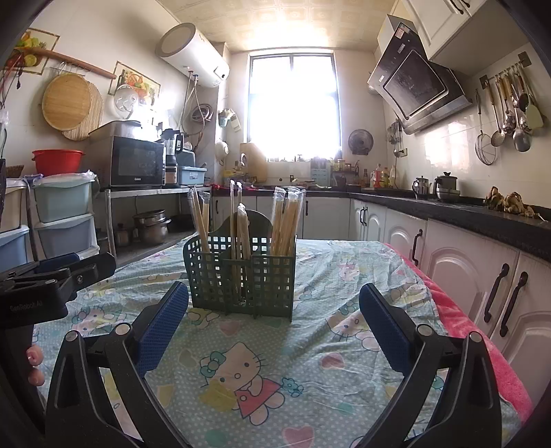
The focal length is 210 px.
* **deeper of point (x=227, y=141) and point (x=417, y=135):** Point (x=227, y=141)
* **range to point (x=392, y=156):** 1.92 m
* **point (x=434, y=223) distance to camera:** 0.50 m
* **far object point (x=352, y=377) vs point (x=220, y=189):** Point (x=220, y=189)
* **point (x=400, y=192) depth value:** 1.19 m
